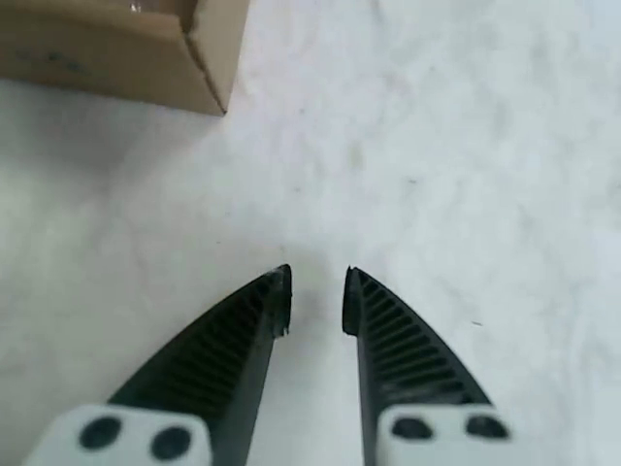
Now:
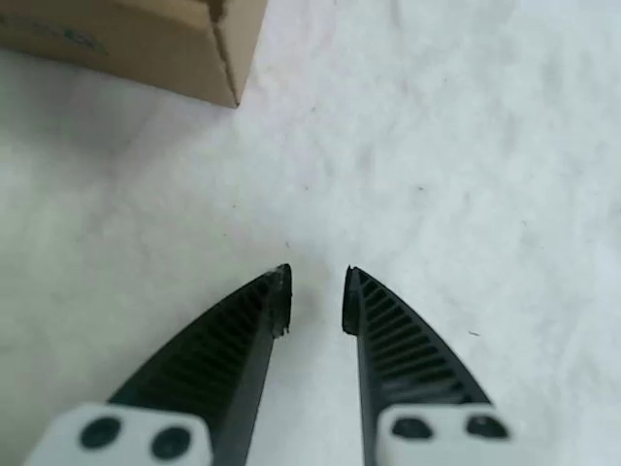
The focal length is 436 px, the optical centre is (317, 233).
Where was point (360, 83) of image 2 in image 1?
[345, 81]
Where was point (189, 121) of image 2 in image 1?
[179, 133]
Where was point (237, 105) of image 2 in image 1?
[224, 113]
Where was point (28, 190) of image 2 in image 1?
[28, 211]
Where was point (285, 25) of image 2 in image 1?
[267, 31]
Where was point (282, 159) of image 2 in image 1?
[272, 163]
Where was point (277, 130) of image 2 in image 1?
[266, 135]
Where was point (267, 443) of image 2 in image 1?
[275, 443]
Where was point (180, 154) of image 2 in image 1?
[172, 166]
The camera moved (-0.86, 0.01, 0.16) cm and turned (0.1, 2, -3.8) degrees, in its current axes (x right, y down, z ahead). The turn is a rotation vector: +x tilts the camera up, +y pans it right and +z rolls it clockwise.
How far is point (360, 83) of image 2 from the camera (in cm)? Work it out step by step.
Match in image 1: (345, 81)
Lens distortion: small
With the camera's turn undone = (345, 81) rotated by (-0.1, -2, 3.8) degrees = (340, 84)
Disparity in x = 340 - 360 = -20 px
Pixels from centre = 340 - 317 = 23 px
Depth = (focal length * move right - pixels from centre * move ahead) / disparity = (436 * (-0.86) - 23 * 0.16) / (-20) = (-374.96 - 3.68) / (-20) = -378.64 / (-20) = 18.9 cm
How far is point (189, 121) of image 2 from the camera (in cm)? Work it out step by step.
Match in image 1: (179, 133)
Lens distortion: small
With the camera's turn undone = (179, 133) rotated by (-0.1, -2, 3.8) degrees = (169, 123)
Disparity in x = 169 - 189 = -20 px
Pixels from centre = 169 - 317 = -148 px
Depth = (focal length * move right - pixels from centre * move ahead) / disparity = (436 * (-0.86) - (-148) * 0.16) / (-20) = (-374.96 - (-23.68)) / (-20) = -351.28 / (-20) = 17.6 cm
